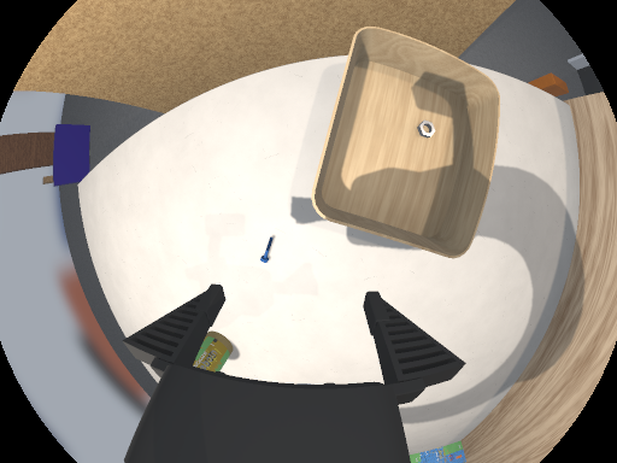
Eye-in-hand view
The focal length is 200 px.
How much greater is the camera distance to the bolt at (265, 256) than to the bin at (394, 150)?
0.046 metres
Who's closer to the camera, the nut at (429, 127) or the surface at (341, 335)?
the nut at (429, 127)
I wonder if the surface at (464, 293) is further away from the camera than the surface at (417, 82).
yes
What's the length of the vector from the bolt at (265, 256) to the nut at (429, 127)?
0.231 metres
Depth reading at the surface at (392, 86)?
0.165 metres
